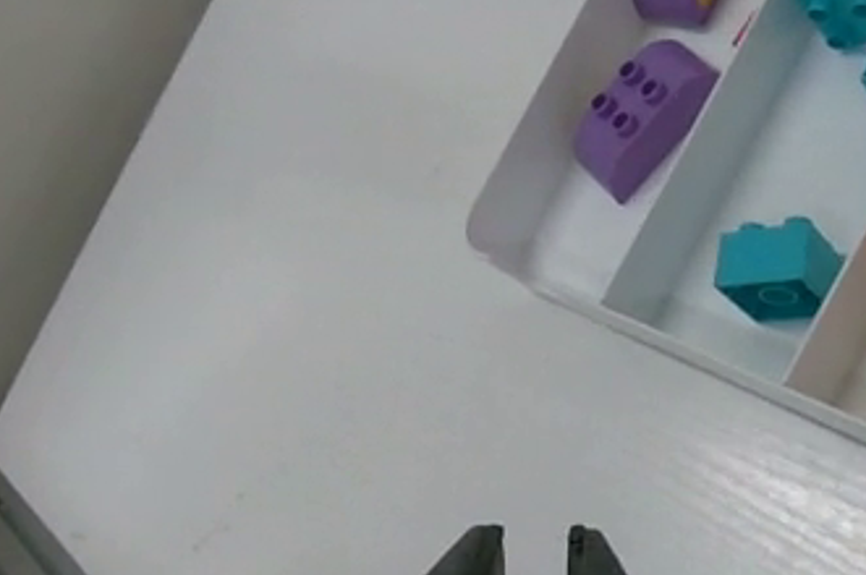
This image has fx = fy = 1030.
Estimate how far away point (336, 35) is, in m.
0.566
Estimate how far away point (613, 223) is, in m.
0.406
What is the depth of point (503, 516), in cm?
39.8
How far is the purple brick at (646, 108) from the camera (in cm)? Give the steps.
True size ≈ 5.8 cm
Opposite edges: (592, 173), (692, 55)
Size in pixels = √((692 − 592)² + (173 − 55)²) = 155 px
Depth = focal length × true size ÷ size in pixels = 1030 × 5.8 ÷ 155 = 38.5 cm
